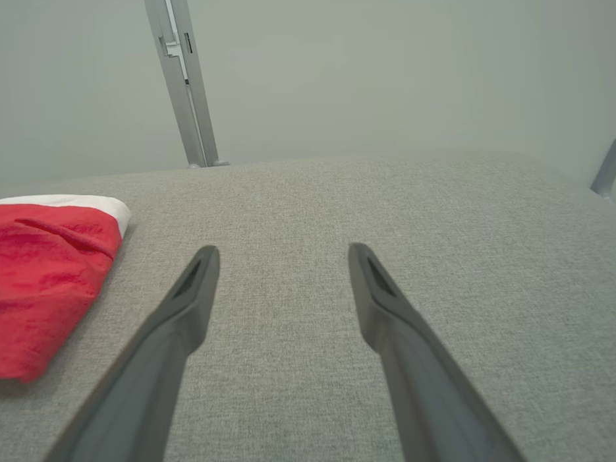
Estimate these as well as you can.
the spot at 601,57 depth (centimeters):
70.2
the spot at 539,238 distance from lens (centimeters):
28.5
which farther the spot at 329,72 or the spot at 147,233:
spot at 329,72
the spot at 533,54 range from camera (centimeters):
68.9
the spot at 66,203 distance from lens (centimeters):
25.2
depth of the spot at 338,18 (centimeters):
61.6
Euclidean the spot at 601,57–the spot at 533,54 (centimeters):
15.0
